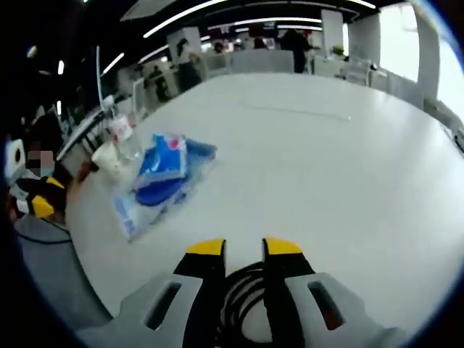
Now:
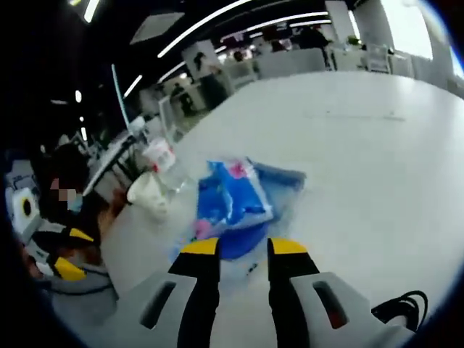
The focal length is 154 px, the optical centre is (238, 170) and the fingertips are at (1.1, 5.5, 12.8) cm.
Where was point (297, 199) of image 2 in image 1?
[207, 166]
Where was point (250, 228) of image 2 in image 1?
[165, 182]
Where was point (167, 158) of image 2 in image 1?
[126, 130]
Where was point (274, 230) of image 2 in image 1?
[185, 187]
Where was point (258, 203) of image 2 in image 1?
[178, 166]
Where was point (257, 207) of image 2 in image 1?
[175, 169]
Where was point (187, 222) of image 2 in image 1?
[131, 182]
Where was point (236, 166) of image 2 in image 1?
[174, 140]
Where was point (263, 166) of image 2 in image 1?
[192, 141]
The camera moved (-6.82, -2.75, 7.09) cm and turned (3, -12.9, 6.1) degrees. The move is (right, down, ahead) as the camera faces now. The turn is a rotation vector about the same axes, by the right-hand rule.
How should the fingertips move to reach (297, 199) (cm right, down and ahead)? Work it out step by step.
In image 1: (207, 166)
Lens distortion: too large to triangulate
Estimated depth ~ 17.6 cm
Right of the camera ~ 7.2 cm
Down from the camera ~ 3.5 cm
Offset = (right, down, depth) - fingertips = (7.2, 3.5, 17.6) - (1.1, 5.5, 12.8) = (6.1, -2.0, 4.8) cm
Is that point where the fingertips would close? no
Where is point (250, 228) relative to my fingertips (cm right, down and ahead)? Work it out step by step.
In image 1: (165, 182)
Lens distortion: too large to triangulate
Estimated depth ~ 16.9 cm
Right of the camera ~ 1.4 cm
Down from the camera ~ 6.7 cm
Offset = (right, down, depth) - fingertips = (1.4, 6.7, 16.9) - (1.1, 5.5, 12.8) = (0.3, 1.2, 4.1) cm
Is that point where the fingertips would close? no
